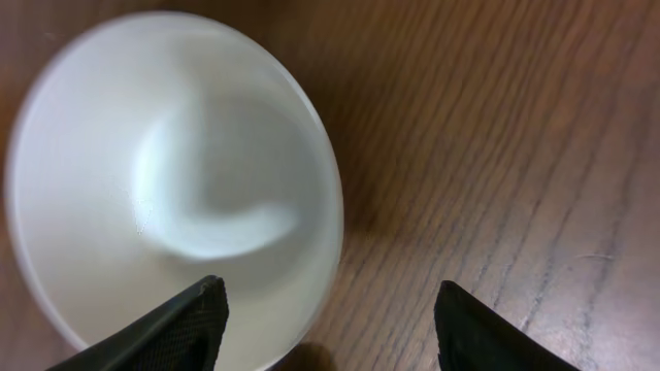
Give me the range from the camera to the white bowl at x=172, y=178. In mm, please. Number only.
152
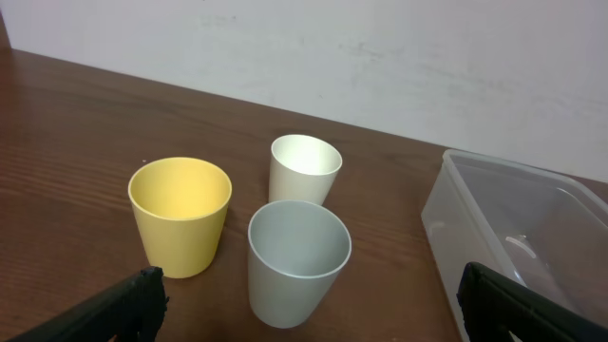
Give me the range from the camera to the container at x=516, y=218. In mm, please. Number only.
410
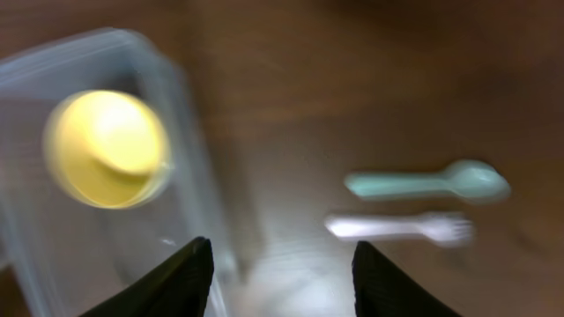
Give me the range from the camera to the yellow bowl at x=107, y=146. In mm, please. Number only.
316
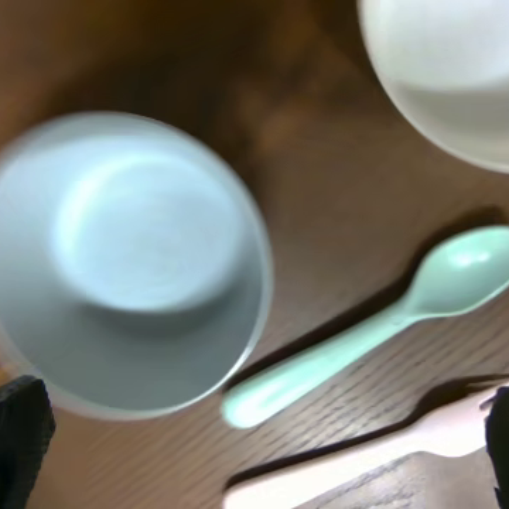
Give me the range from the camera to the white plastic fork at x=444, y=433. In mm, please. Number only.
221
